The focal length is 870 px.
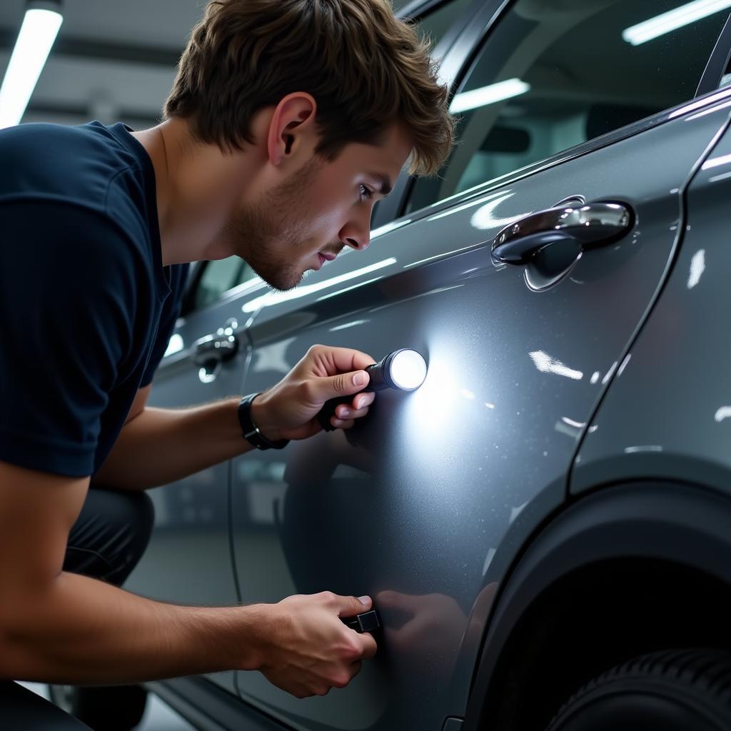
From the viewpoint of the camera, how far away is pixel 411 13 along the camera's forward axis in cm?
177

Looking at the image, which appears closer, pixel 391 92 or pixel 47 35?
pixel 391 92

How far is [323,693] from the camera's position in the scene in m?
1.11

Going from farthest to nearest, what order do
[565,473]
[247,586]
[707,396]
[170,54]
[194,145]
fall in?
[170,54] > [247,586] > [194,145] > [565,473] > [707,396]

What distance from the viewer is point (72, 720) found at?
1.02 metres

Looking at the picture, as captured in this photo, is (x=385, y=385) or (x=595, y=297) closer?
(x=595, y=297)

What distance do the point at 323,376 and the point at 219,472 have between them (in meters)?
0.44

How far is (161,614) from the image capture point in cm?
104

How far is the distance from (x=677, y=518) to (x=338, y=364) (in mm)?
626

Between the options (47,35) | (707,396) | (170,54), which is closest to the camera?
(707,396)

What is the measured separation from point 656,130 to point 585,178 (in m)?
0.09

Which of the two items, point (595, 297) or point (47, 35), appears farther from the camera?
point (47, 35)

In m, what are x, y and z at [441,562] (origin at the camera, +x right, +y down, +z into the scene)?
(0.09, 0.22, 0.98)

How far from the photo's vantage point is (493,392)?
3.01ft

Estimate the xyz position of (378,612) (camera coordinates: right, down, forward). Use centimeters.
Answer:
(2, 31, 109)

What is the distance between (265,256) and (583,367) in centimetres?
59

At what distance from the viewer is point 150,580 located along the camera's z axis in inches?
76.8

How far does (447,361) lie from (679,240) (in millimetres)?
323

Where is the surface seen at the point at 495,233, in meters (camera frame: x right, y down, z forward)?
(0.15, -0.15, 0.99)

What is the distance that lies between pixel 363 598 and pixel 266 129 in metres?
0.64

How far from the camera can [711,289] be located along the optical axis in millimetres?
706

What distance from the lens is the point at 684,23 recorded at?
101 centimetres

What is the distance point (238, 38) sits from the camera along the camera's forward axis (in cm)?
123
